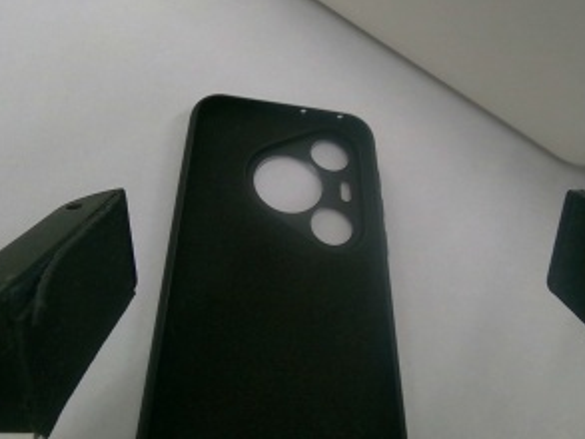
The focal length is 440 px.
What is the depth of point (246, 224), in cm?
16.3
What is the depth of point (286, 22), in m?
0.24
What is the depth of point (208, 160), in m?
0.17
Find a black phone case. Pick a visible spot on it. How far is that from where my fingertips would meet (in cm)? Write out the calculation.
Where the fingertips would meet: pixel (334, 207), depth ≈ 11.2 cm
Black phone case: pixel (272, 366), depth ≈ 13.8 cm
Forward = object depth − fingertip depth = 13.8 − 11.2 = 2.6 cm
Right of the fingertips ≈ -1.7 cm
Down from the fingertips ≈ 5.1 cm
Distance = √(forward² + right² + down²) = √(2.6² + (-1.7)² + 5.1²) = 6.0 cm
